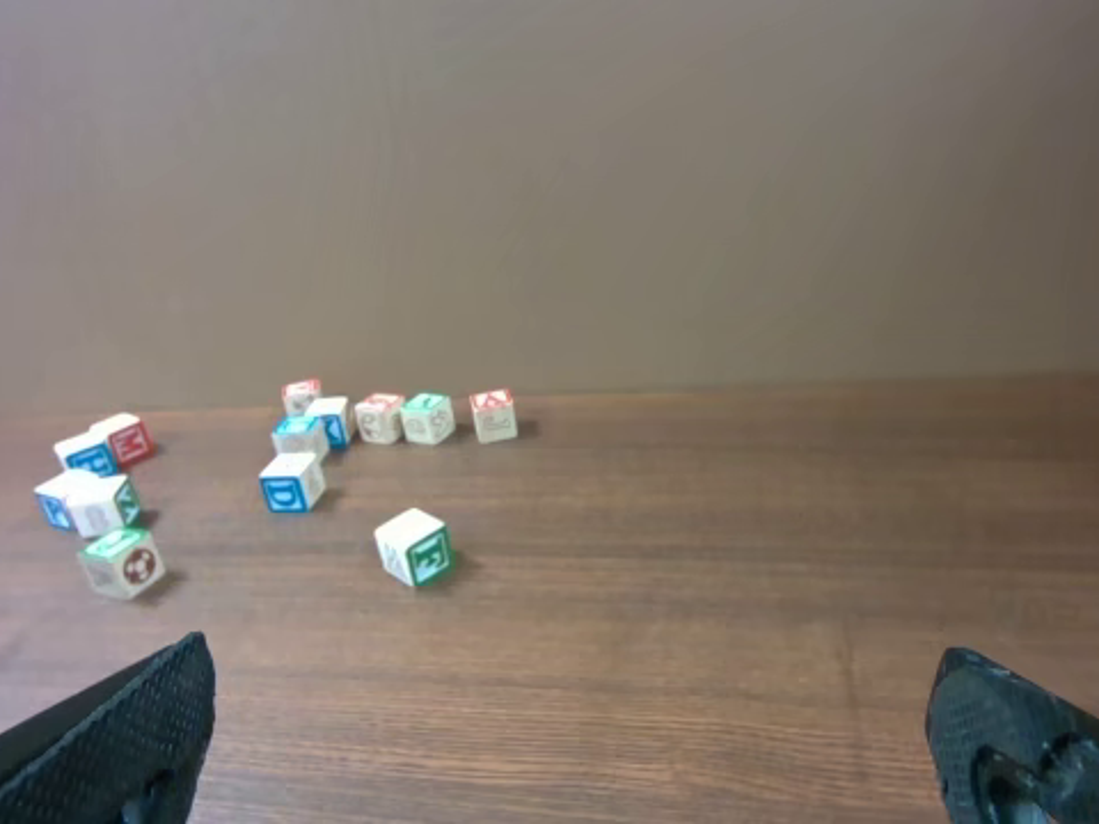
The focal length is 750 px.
Scanning the image column by column from left to right, which do you reach first, the bird-marked cube at 291,479 or the green-faced cube at 104,504?
=> The green-faced cube.
If you counted objects on each side of the photo's vertical midline, which side's count, left or right, would include the green-faced cube at 104,504?
=> Left.
In a Ken Burns effect going from the red-faced cube at 124,431 to the bird-marked cube at 291,479, does the view drift right or left?
=> Right.
